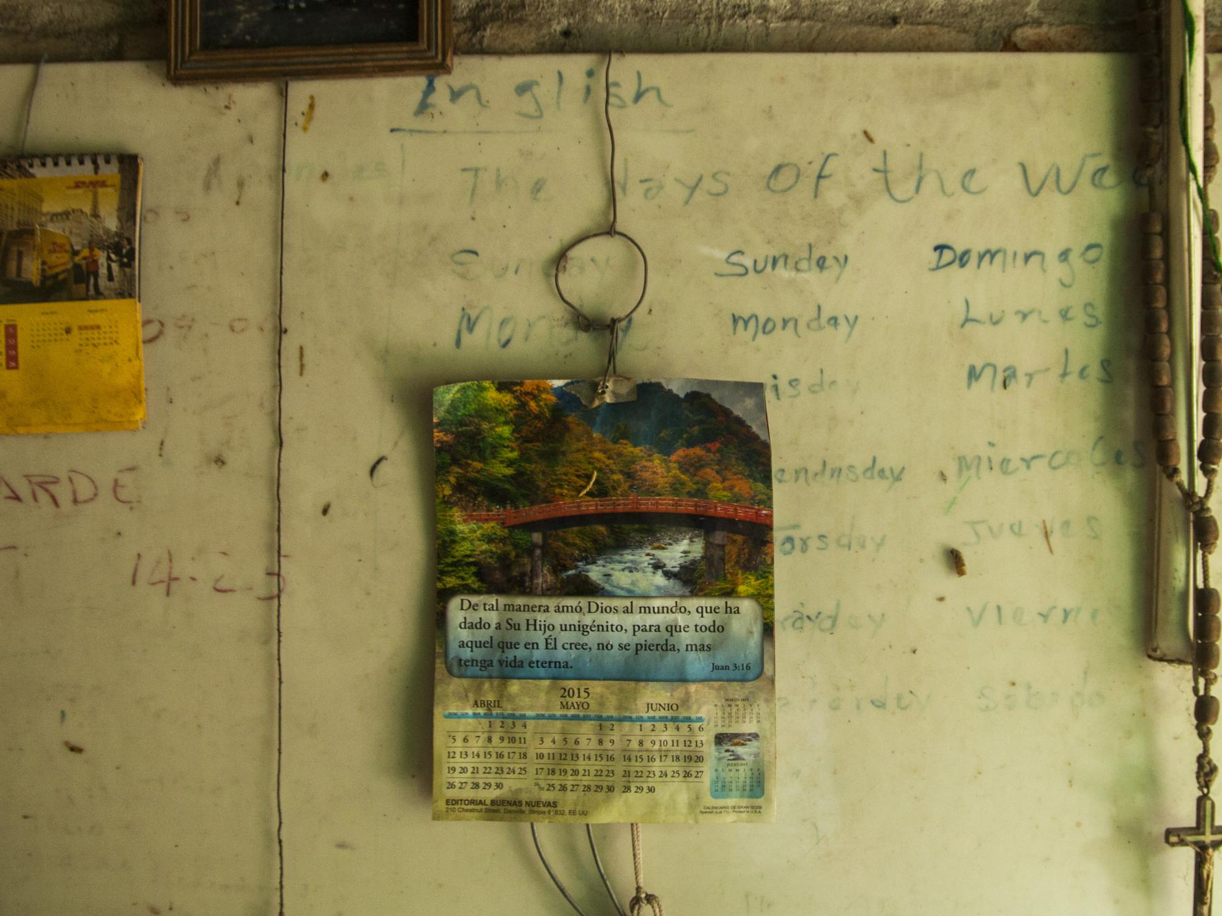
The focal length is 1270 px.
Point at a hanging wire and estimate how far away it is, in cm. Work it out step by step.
Position in the image: (605, 235)
Endpoints: (601, 399), (609, 54)
Apparent size = sqrt((609 - 601)^2 + (399 - 54)^2) = 345 px
Physical size: about 23.4 cm
Depth = focal length * physical size / apparent size = 1270 * 23.4 / 345 = 86.1 cm
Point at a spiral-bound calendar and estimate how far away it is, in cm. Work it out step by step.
Position in the image: (23, 294)
Endpoints: (15, 434), (33, 157)
Apparent size = sqrt((33 - 15)^2 + (434 - 157)^2) = 278 px
Physical size: about 18.7 cm
Depth = focal length * physical size / apparent size = 1270 * 18.7 / 278 = 85.4 cm
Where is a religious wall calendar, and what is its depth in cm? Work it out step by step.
Position in the image: (603, 600)
Endpoints: (591, 382), (607, 818)
Apparent size = sqrt((607 - 591)^2 + (818 - 382)^2) = 436 px
Physical size: about 29.1 cm
Depth = focal length * physical size / apparent size = 1270 * 29.1 / 436 = 84.8 cm
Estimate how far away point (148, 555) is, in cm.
86.1
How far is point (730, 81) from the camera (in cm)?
87.3
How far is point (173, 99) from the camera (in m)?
0.871
